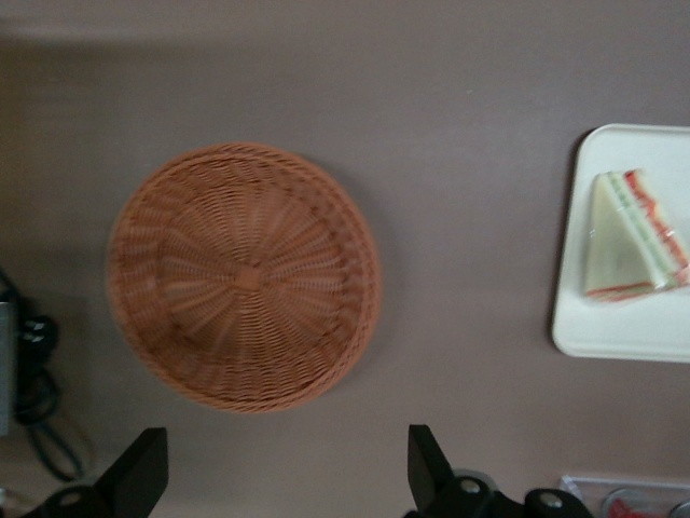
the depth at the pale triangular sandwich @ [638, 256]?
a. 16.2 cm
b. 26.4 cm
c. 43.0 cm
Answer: c
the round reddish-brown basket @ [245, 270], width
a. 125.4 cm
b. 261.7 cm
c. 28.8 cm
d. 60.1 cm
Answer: c
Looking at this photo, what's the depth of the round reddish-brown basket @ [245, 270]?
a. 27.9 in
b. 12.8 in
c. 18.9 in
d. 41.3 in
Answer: c
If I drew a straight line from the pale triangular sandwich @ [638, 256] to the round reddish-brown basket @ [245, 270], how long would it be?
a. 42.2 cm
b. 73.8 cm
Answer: a
